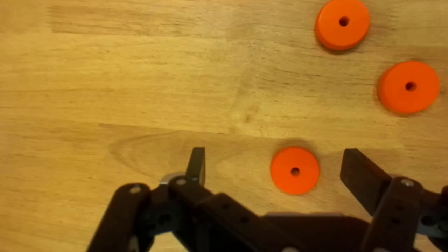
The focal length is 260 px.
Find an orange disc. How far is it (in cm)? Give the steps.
Position in the image: (295, 183)
Opposite edges: (270, 170), (320, 170)
Size in pixels = 320 - 270 = 50 px
Actual size ~ 3.7 cm
Depth = focal length * actual size / size in pixels = 260 * 3.7 / 50 = 19.2 cm
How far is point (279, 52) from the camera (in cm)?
20.1
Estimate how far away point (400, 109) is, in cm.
18.2
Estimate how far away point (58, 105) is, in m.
0.23
